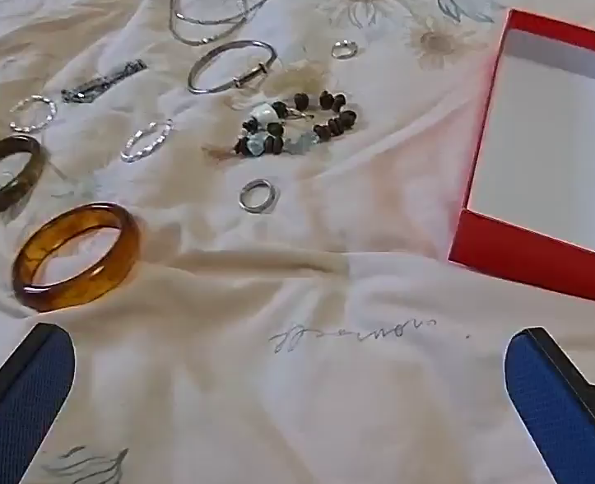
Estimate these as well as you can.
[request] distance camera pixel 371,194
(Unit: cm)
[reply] 27.4 centimetres or so.
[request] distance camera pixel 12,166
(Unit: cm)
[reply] 30.9 centimetres or so.
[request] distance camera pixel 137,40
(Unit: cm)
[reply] 39.3 centimetres or so.
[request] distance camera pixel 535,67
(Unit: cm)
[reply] 33.3 centimetres or so.
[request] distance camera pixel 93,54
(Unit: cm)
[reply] 39.0 centimetres or so.
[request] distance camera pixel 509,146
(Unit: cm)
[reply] 28.4 centimetres or so.
